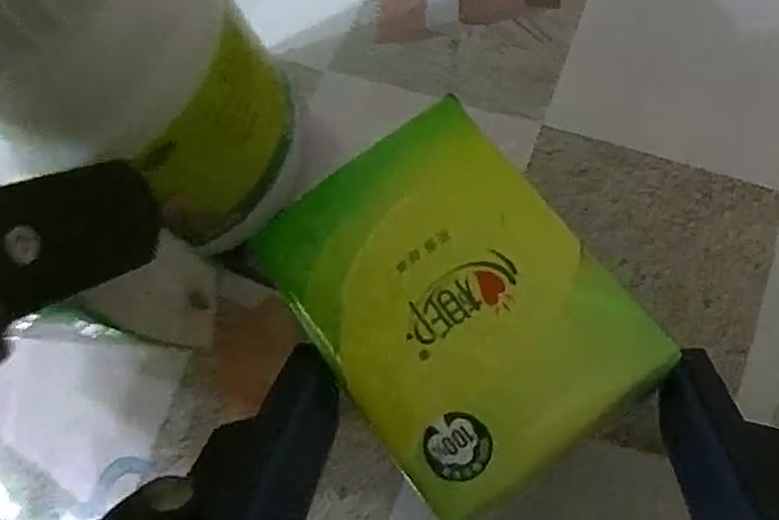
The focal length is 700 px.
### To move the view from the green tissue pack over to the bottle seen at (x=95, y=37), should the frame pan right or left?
left

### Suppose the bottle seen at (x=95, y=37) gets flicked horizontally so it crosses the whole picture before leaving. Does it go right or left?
right

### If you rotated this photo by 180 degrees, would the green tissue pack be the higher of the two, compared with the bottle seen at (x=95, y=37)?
yes

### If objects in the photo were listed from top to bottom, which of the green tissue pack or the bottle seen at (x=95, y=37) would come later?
the green tissue pack

